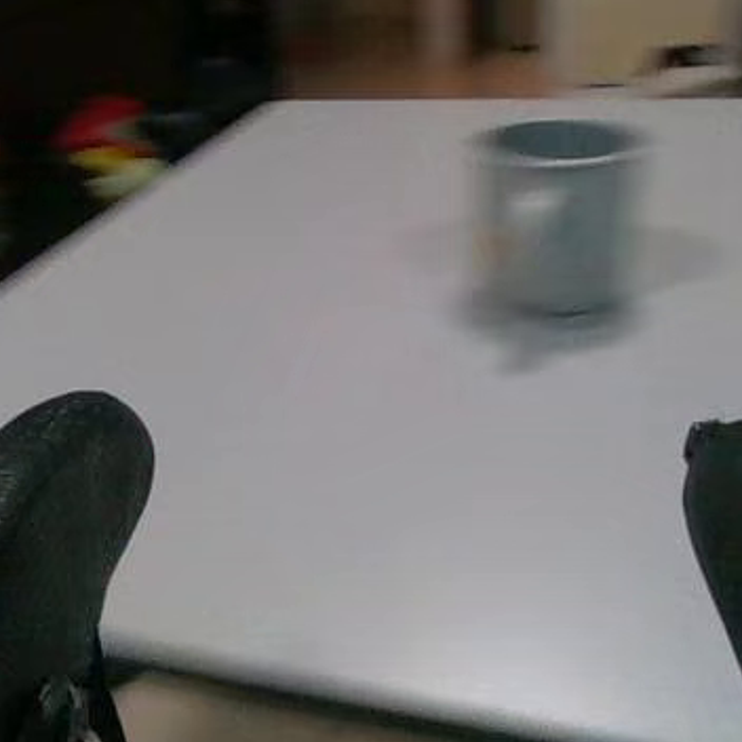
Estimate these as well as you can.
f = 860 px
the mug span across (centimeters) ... 7.2
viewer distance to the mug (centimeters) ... 38.5
